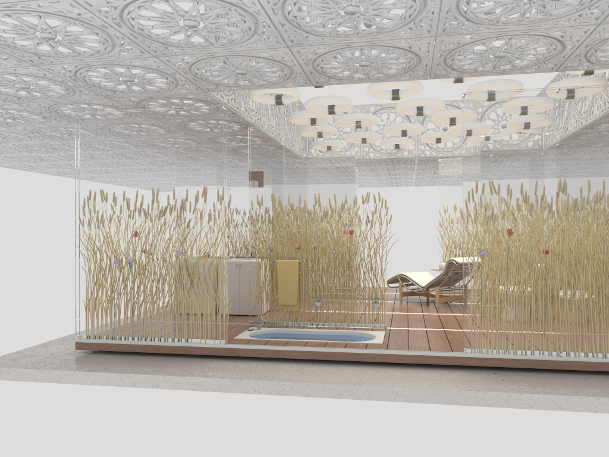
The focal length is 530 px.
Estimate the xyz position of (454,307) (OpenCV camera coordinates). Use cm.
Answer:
(240, 126, 843)

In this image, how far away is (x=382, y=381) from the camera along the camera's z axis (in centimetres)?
488

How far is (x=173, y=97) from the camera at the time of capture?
6141mm

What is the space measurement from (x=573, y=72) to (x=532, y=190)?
5.90 feet

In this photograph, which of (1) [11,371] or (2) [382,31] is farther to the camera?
(1) [11,371]

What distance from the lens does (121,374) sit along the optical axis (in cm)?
522

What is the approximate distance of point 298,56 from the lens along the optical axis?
15.4ft

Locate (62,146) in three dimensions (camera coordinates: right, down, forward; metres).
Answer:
(-4.37, -1.49, 9.52)

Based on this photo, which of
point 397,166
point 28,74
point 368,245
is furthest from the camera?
point 397,166

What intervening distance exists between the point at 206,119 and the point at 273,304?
2.55 m

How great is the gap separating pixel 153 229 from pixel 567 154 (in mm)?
4361

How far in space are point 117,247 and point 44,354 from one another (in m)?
1.51

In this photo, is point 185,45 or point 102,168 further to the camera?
point 102,168

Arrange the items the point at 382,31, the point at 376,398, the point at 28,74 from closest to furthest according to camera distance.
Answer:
the point at 382,31, the point at 376,398, the point at 28,74

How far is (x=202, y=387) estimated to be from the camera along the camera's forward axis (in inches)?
199

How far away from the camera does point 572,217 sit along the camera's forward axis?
5067 mm

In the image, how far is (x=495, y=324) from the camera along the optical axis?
5196 millimetres

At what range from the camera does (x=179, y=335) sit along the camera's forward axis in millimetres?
5825

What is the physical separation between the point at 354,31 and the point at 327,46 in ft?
1.27

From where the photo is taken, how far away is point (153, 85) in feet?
18.5

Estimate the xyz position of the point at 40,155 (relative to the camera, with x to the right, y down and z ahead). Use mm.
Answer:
(-5302, -1476, 10602)

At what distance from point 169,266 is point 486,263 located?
11.0 feet

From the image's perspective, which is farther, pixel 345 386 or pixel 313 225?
pixel 313 225
